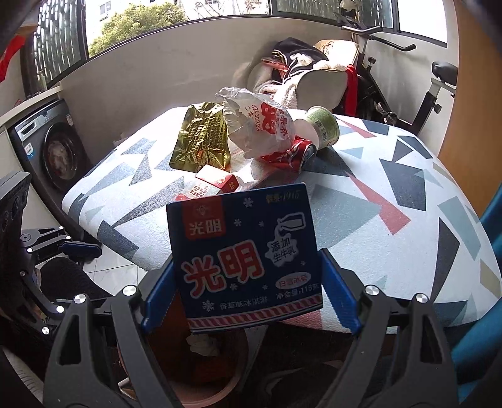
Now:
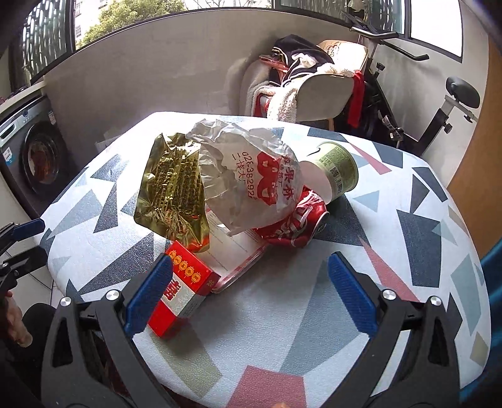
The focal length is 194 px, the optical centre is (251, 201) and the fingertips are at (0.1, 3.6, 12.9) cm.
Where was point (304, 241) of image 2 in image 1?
[298, 166]
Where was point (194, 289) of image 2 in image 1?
[219, 186]
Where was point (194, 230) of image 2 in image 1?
[219, 160]
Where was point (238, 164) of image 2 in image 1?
[249, 113]
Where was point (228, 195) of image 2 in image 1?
[243, 130]
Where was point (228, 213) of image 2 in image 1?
[244, 141]
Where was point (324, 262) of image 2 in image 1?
[317, 185]
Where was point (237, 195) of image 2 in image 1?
[250, 128]
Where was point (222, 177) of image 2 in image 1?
[239, 120]
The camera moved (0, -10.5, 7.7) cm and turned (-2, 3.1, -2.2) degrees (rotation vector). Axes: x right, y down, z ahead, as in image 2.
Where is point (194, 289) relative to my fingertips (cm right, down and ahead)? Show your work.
Same point in image 1: (219, 186)
Lens distortion: too large to triangulate
Estimated depth ~ 15.3 cm
Right of the camera ~ -5.1 cm
Down from the camera ~ 7.8 cm
From the fingertips = (right, down, depth) - fingertips = (-5.1, 7.8, 15.3) - (0.1, 3.6, 12.9) = (-5.2, 4.2, 2.4) cm
Would the fingertips close on that exact spot? no
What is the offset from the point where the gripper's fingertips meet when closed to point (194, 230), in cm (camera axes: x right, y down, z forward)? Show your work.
Same point in image 1: (219, 160)
Lens distortion: small
Corrected for the turn = (219, 160) rotated by (2, -3.1, 2.2) degrees = (210, 151)
Shift in y = 151 - 230 = -79 px
Pixels from centre = 151 - 201 = -50 px
Depth = (focal length * move down - pixels from centre * move ahead) / shift = (194 * (-10.5) - (-50) * 7.7) / (-79) = (-2037 - (-385)) / (-79) = -1652 / (-79) = 20.9 cm
Right of the camera ~ -6.5 cm
Down from the camera ~ 3.3 cm
From the fingertips = (right, down, depth) - fingertips = (-6.5, 3.3, 20.9) - (0.1, 3.6, 12.9) = (-6.6, -0.3, 8.0) cm
Would the fingertips close on that exact spot? no
